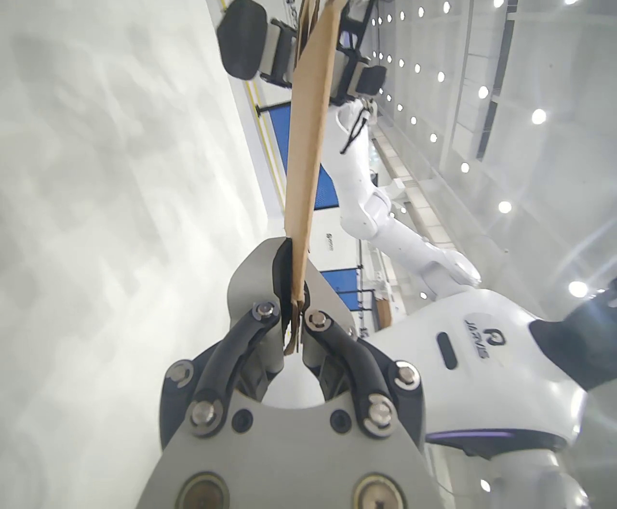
Q1. whats closer to the camera pixel (67, 275) or pixel (166, 180)
A1. pixel (67, 275)

Q2. What's the camera's distance to pixel (75, 482), in centimeters? No need to be exact. Digits only.
A2. 15

Q3. Which is at a greater distance from the camera, pixel (175, 430) or pixel (398, 115)?
A3. pixel (398, 115)

